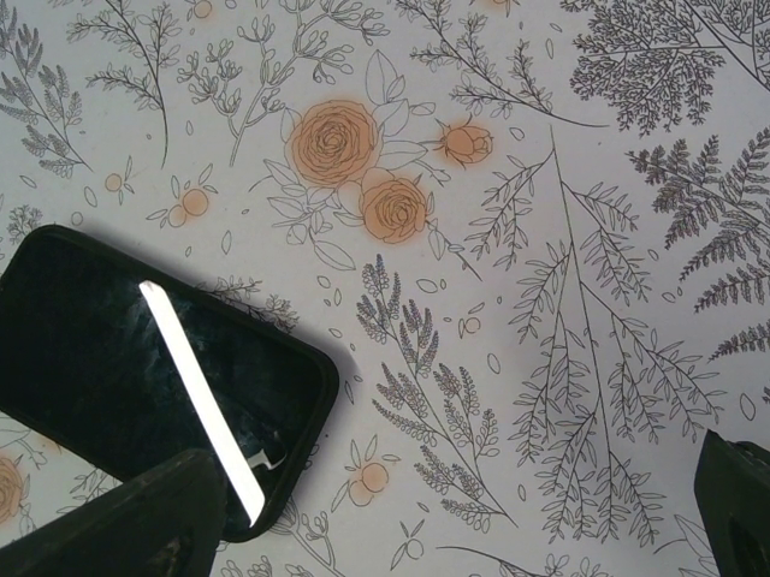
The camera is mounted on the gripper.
* **jaw alignment to the phone case at (83, 241):** 16 cm left, 0 cm up
* **camera-to-phone case at (83, 241) distance:** 21 cm
